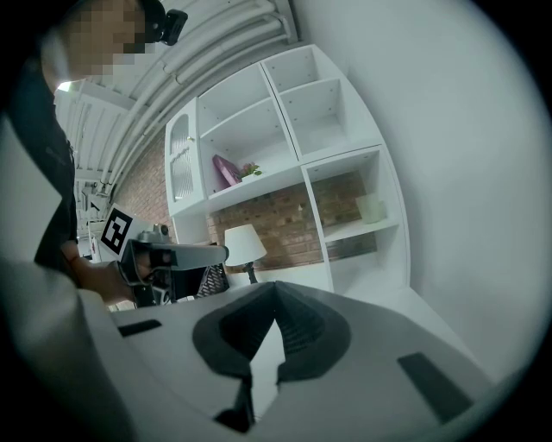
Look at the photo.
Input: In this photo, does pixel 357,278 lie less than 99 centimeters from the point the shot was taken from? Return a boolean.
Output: True
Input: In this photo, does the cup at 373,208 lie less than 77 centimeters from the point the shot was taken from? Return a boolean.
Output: True
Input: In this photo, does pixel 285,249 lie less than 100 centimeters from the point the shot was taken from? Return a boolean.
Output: True
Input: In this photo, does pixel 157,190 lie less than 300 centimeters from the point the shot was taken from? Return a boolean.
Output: True
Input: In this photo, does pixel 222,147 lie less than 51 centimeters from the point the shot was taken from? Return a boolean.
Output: False
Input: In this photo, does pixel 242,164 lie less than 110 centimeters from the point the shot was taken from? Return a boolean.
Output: True
